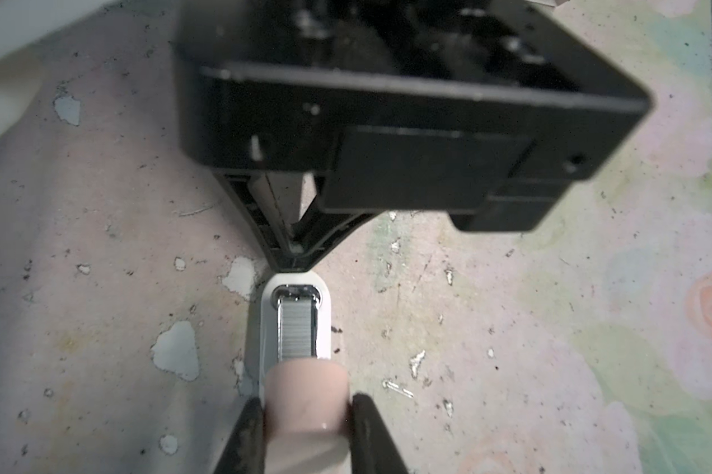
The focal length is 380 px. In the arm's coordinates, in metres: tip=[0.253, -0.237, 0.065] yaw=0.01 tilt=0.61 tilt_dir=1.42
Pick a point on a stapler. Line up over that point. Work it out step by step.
Stapler: at (327, 316)
Spot straight below the gripper: (302, 413)
Error right in the image ≈ 0.014 m
Error up in the image ≈ 0.015 m
Image right, in the arm's axes = (cos(yaw), sin(yaw)) = (cos(0.01), sin(0.01)) = (1.000, 0.010)
Image up, in the arm's axes = (-sin(yaw), cos(yaw)) = (-0.010, 1.000)
Move = error right × image right + error up × image up = 0.014 × (1.000, 0.010) + 0.015 × (-0.010, 1.000) = (0.014, 0.015) m
New position = tip + move = (0.253, -0.237) + (0.014, 0.015) = (0.267, -0.222) m
Distance to move = √(0.014² + 0.015²) = 0.021 m
Lined up to begin with (within 0.02 m)? 0.021 ≥ 0.02, so no
